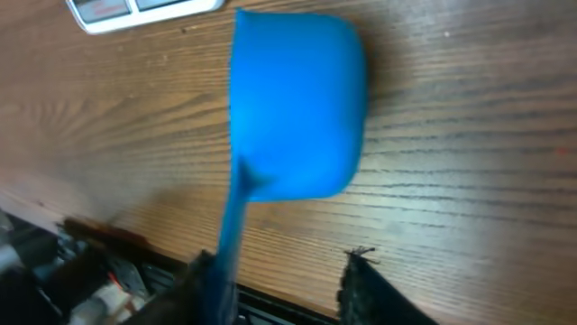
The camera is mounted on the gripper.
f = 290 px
**How much distance separates the camera from pixel (518, 210)? Tell me briefly.**
Roughly 153 millimetres.

**Does pixel (163, 15) appear closer to the camera than pixel (67, 133) in this picture?**
yes

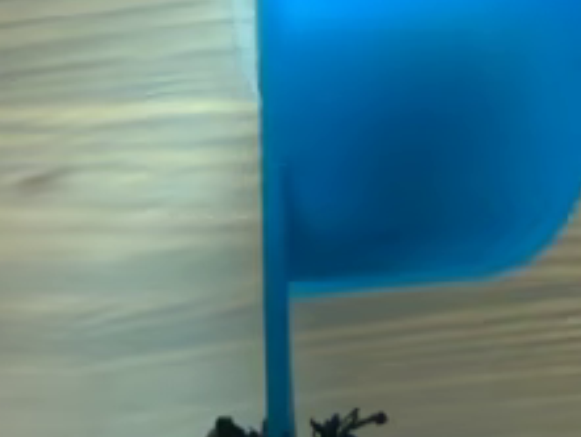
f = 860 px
**How much distance separates the camera from pixel (400, 372)? Tell me briefly.**
Roughly 314 millimetres.

**Does pixel (132, 88) appear closer to the camera than pixel (316, 101) in this picture?**
no

